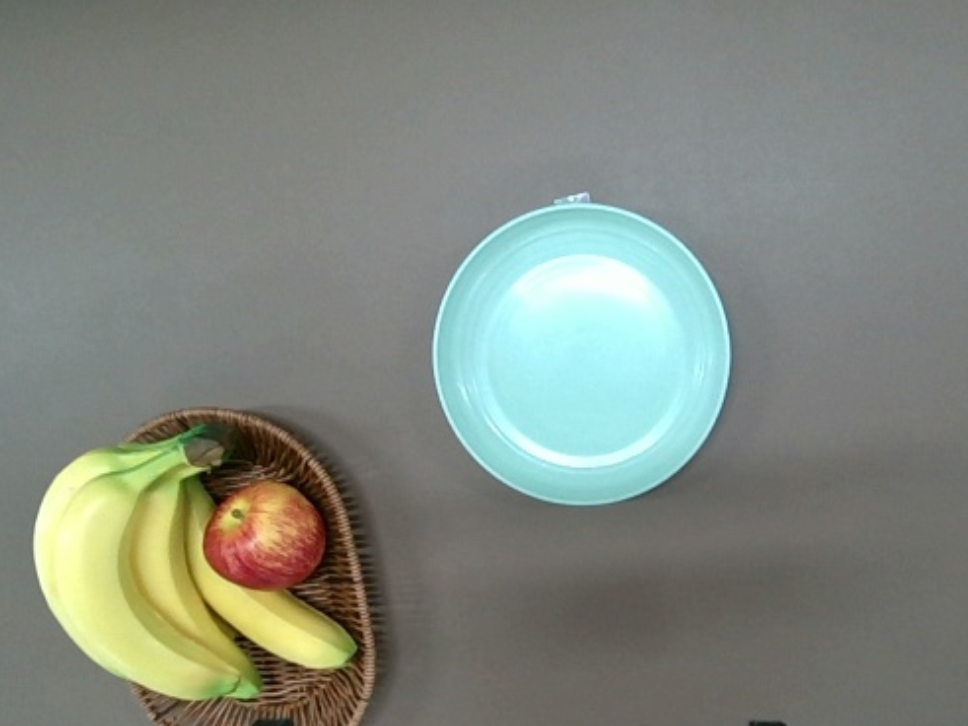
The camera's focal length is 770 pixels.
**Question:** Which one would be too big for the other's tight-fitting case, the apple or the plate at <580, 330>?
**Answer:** the plate

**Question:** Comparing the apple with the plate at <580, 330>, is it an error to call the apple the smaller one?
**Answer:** no

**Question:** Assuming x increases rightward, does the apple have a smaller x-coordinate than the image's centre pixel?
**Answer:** yes

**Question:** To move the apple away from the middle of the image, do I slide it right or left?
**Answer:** left

